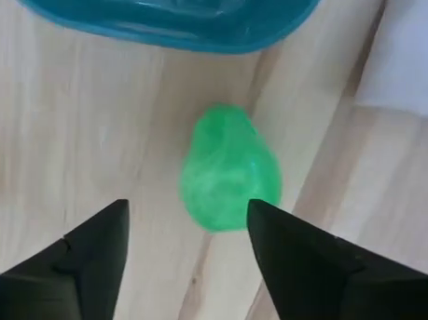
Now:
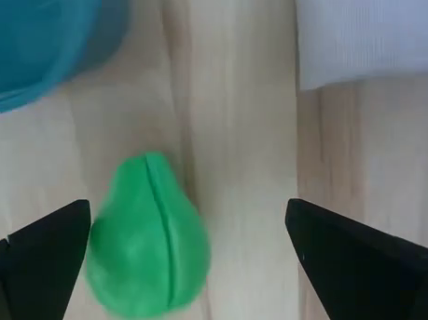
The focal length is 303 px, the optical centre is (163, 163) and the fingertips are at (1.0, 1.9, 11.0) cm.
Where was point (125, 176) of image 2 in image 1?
[209, 124]
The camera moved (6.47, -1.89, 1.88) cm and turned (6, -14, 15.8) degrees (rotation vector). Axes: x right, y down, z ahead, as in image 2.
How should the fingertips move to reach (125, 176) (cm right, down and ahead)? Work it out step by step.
In image 1: (209, 124)
Lens distortion: small
With the camera's turn undone = (209, 124) rotated by (-6, 14, -15.8) degrees = (278, 132)
Parallax in x = 278 - 125 = 153 px
Pixels from centre = 278 - 163 = 115 px
Depth = (focal length * move right - pixels from centre * move ahead) / parallax = (303 * 6.47 - 115 * 1.88) / 153 = (1960.41 - 216.2) / 153 = 1744.21 / 153 = 11.4 cm
Right of the camera = (x - centre x) * depth / focal length = (125 - 163) * 11.4 / 303 = -1.4 cm
Down from the camera = (y - centre y) * depth / focal length = (176 - 163) * 11.4 / 303 = 0.5 cm
Offset = (right, down, depth) - fingertips = (-1.4, 0.5, 11.4) - (1.0, 1.9, 11.0) = (-2.4, -1.4, 0.4) cm
Is that point where the fingertips would close? maybe
